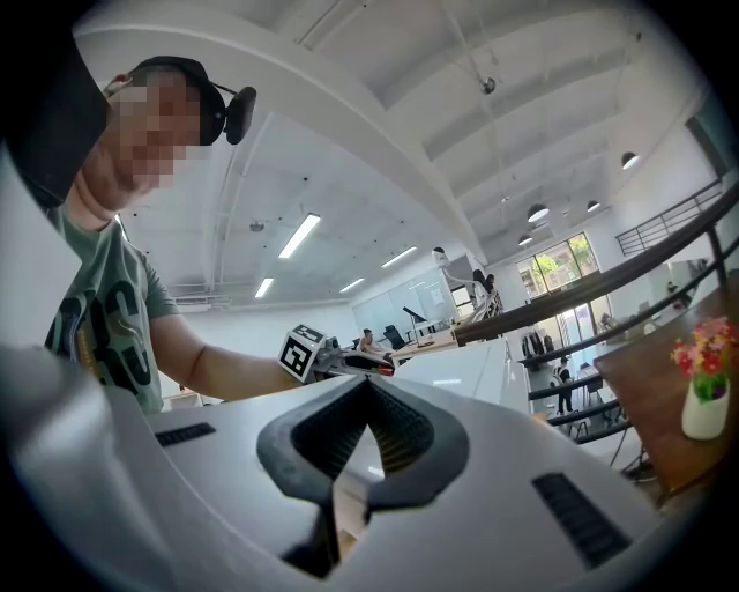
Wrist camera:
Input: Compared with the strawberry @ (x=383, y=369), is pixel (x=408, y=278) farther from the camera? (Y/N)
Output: Y
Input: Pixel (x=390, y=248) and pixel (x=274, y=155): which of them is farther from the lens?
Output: Pixel (x=390, y=248)
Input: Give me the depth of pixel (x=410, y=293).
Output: 5.79m
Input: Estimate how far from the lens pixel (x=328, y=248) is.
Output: 4.79m
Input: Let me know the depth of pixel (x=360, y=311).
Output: 6.77m
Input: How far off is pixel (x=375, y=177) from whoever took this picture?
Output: 2.90m
